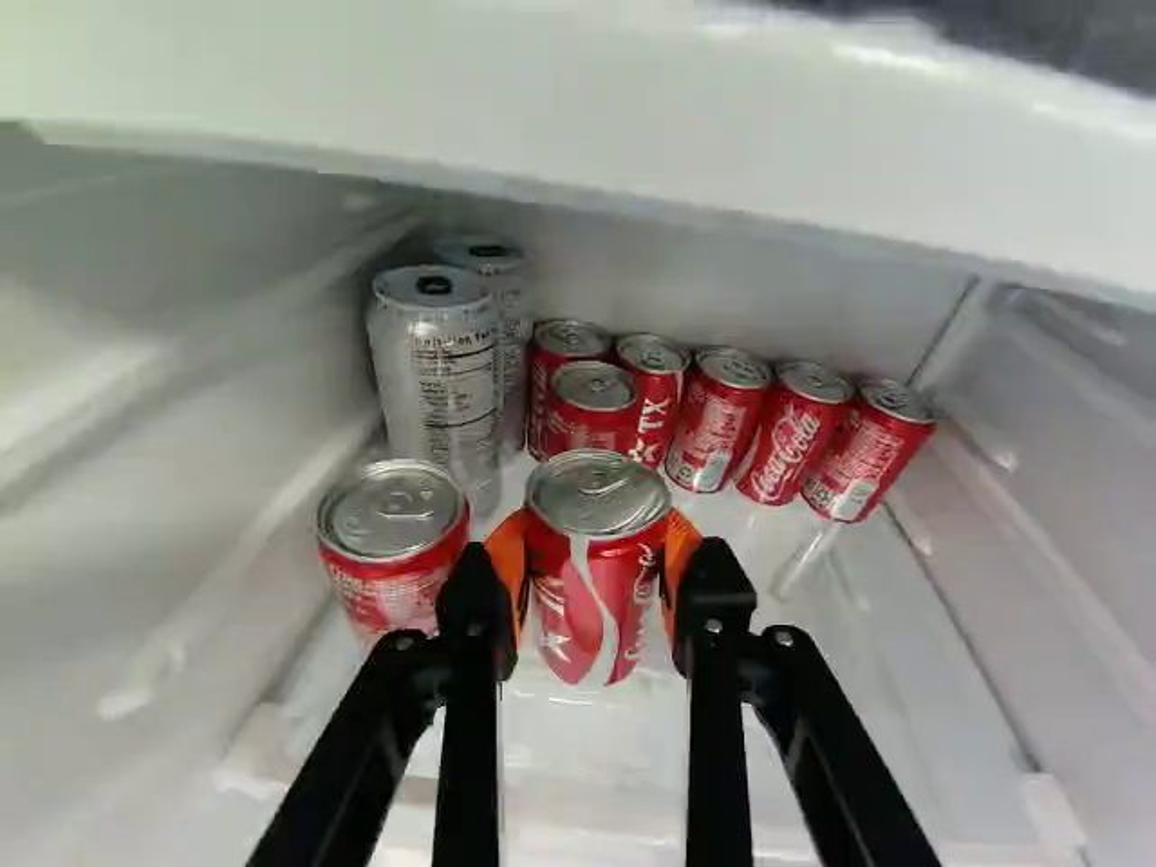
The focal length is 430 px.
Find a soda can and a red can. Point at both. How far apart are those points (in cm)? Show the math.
Soda can: at (728, 383), depth ≈ 28.9 cm
Red can: at (804, 407), depth ≈ 29.0 cm
Gap in the image plane ≈ 5.4 cm
Depth gap = 29.0 - 28.9 = 0.1 cm
Distance = sqrt(gap in the image plane^2 + depth gap^2) = sqrt(5.4^2 + 0.1^2) = 5.4 cm
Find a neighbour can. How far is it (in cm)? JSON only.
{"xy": [656, 360], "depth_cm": 29.8}
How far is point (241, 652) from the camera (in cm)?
17.8
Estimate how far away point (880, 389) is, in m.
0.305
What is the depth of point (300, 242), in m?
0.173
